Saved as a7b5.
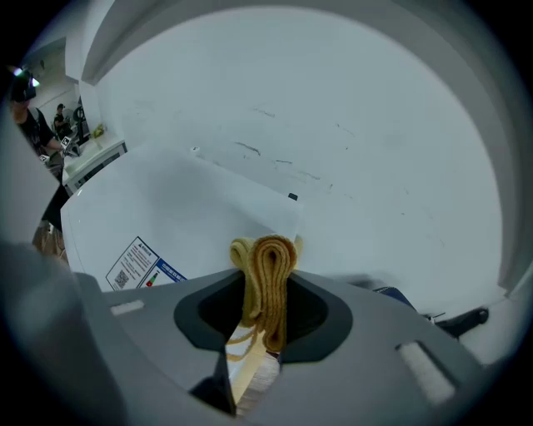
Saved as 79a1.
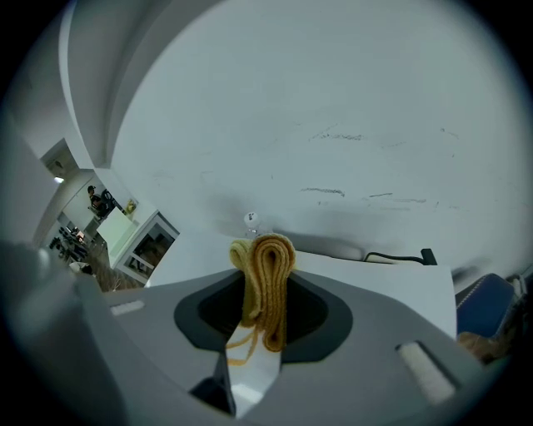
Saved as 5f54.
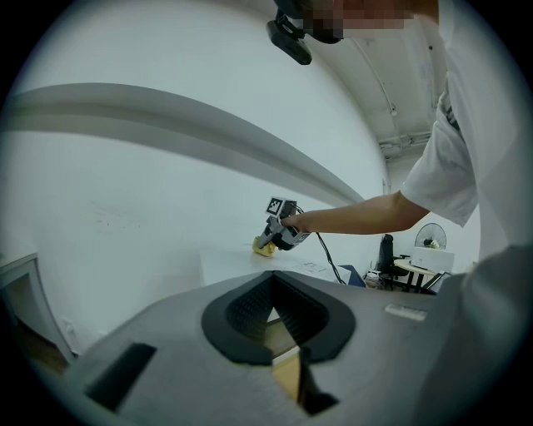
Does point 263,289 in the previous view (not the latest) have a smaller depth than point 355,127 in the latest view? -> Yes
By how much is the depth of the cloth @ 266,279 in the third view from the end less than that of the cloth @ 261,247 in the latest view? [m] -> 0.353
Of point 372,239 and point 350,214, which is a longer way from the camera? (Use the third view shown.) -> point 372,239
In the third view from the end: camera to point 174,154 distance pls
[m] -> 0.224
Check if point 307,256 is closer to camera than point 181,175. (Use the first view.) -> No
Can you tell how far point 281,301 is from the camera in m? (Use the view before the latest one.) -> 0.085
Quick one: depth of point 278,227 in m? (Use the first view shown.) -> 0.173
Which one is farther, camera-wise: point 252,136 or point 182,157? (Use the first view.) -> point 252,136
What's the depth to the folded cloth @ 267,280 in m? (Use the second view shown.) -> 0.086
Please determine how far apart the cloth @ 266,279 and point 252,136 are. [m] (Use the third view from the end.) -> 0.318
